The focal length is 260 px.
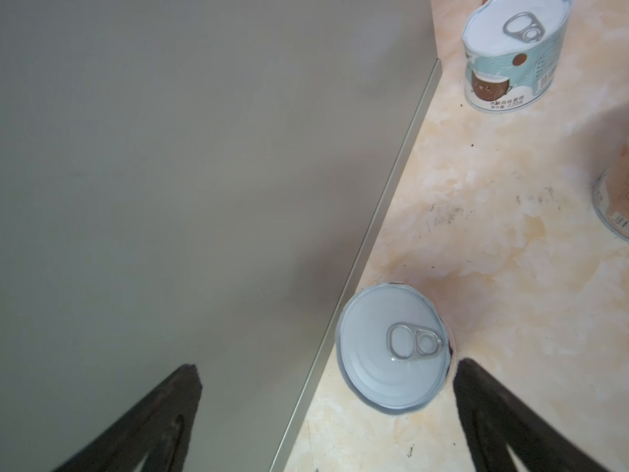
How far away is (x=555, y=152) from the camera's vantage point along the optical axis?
21.2 centimetres

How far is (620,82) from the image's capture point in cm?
20.3

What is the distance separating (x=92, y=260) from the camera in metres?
0.094

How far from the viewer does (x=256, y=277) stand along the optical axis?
0.155 metres

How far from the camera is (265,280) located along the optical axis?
16.1cm

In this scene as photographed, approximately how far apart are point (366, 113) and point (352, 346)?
16.3cm

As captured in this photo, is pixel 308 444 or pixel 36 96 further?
pixel 308 444

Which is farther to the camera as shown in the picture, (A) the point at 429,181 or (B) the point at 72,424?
(A) the point at 429,181

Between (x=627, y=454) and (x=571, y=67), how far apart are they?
0.279 metres

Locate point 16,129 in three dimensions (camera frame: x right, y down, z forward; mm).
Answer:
(-80, -27, 73)

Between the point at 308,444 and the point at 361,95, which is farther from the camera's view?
the point at 308,444

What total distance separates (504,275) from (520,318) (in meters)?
0.031

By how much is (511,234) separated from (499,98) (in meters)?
0.122

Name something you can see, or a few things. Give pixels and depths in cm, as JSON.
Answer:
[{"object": "short can", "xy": [394, 347], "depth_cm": 17.2}]

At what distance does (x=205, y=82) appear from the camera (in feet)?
0.348

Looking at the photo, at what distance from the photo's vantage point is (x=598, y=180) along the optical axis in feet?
0.609

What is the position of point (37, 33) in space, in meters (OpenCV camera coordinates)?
(-0.073, -0.050, 0.071)

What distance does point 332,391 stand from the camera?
0.788 feet
